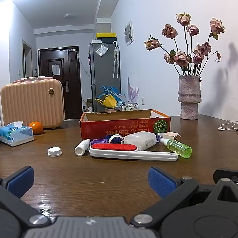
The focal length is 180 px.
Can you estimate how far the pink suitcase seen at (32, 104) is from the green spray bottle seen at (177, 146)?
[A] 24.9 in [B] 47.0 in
A
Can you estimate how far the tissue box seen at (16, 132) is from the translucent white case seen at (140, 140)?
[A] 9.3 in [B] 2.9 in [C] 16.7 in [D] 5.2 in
C
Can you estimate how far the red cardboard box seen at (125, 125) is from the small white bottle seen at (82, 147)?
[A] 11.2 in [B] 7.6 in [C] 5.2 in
B
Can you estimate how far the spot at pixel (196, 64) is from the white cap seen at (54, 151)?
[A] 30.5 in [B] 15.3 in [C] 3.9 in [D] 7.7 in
A
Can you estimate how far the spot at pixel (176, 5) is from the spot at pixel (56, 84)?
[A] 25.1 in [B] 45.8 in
B
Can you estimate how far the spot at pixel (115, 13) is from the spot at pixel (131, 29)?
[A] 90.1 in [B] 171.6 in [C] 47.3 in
C
